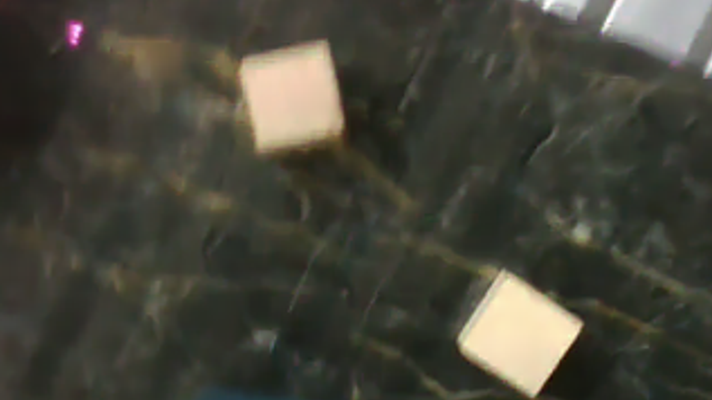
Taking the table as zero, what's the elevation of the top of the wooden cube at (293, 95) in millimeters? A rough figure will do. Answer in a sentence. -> The top of the wooden cube at (293, 95) is 30 mm above the table.
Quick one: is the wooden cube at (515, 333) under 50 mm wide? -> Yes
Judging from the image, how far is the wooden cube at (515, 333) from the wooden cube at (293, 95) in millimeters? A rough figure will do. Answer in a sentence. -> Measured point to point, the wooden cube at (515, 333) and the wooden cube at (293, 95) are 107 mm apart.
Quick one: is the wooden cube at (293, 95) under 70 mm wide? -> Yes
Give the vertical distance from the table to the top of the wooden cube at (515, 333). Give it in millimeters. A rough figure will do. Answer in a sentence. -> Measured up from the table, the highest point of the wooden cube at (515, 333) is at 31 mm.
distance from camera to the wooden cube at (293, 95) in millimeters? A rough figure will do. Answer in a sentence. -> Along the camera's viewing axis, the wooden cube at (293, 95) is 330 mm out.
